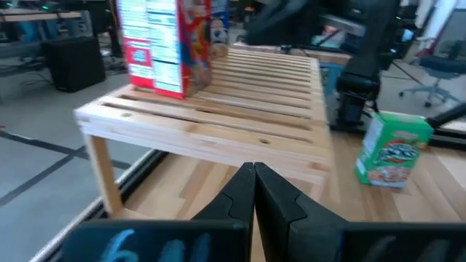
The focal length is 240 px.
Q: What's the span of the green cereal box along its longest direction, in inches?
A: 5.1
Q: i need the depth for the green cereal box
Answer in inches.
A: 14.4
